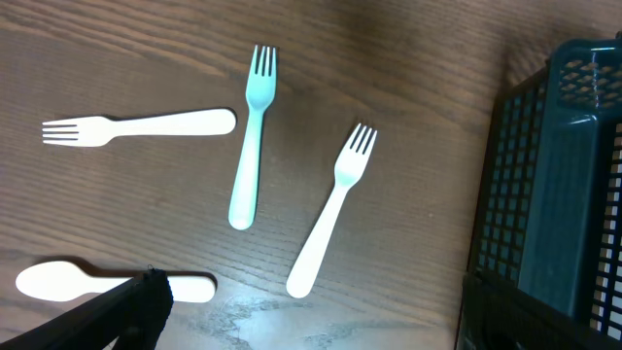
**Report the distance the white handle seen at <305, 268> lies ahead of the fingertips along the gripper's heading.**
14.4 cm.

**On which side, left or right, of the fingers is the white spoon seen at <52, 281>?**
Left.

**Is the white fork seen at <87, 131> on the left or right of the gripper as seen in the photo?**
Left.

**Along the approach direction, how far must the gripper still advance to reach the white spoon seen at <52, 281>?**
12.8 cm.

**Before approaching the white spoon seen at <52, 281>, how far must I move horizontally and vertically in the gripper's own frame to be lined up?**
Left 22.2 cm, then down 12.6 cm.

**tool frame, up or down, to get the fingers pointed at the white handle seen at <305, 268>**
Down.

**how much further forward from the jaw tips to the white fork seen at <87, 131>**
19.2 cm.

